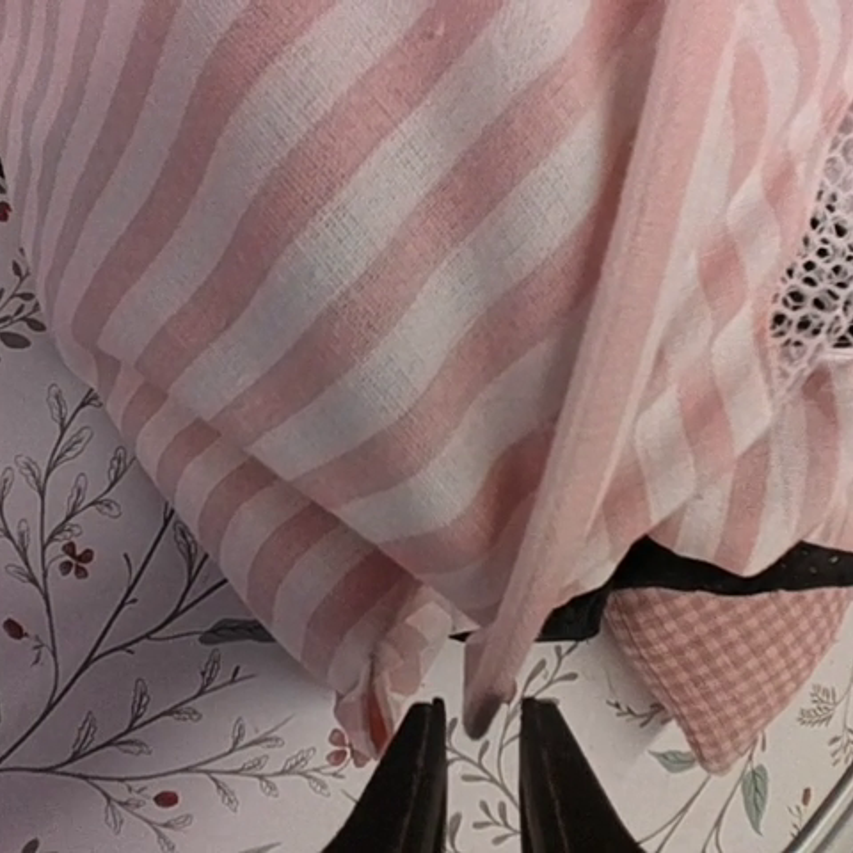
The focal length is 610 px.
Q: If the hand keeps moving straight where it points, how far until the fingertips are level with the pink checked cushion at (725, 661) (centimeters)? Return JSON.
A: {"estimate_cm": 5.6}
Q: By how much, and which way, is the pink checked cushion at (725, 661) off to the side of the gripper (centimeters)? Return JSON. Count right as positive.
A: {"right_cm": 7.4}
